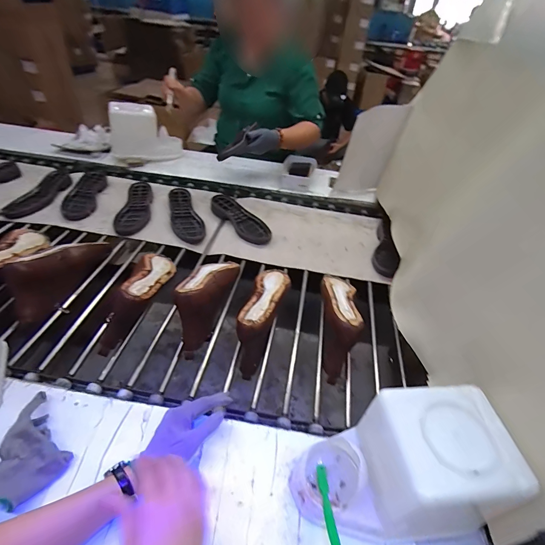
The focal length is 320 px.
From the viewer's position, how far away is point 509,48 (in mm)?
564

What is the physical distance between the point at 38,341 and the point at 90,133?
94.2 cm

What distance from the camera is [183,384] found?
2.670 feet

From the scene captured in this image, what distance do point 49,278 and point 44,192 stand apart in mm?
517

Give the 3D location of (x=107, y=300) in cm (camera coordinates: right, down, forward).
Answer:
(-38.4, 6.5, 75.4)

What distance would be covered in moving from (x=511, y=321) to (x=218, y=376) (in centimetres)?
63.6

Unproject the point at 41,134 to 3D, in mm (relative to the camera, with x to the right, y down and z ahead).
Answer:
(-958, -572, 1344)

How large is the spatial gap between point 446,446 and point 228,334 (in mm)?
611

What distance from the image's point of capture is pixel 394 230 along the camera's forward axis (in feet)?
3.15

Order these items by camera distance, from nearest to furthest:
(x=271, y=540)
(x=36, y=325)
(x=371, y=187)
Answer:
(x=271, y=540), (x=36, y=325), (x=371, y=187)

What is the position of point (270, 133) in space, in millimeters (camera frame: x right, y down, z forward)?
(-8, -471, 1103)

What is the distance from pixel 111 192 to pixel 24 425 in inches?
33.60

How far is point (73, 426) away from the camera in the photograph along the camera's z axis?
1.669 ft

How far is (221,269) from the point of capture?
0.75m

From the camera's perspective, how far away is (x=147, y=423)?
0.52 m

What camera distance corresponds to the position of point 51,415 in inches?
20.14

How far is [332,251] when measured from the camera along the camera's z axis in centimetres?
96.1

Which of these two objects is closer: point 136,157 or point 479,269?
point 479,269

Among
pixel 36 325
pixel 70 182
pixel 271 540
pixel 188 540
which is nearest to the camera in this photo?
pixel 188 540

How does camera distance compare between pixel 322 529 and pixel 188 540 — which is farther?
pixel 322 529

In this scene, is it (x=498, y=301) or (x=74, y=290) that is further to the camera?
(x=74, y=290)

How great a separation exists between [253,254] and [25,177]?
90.3cm

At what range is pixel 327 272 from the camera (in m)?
0.90
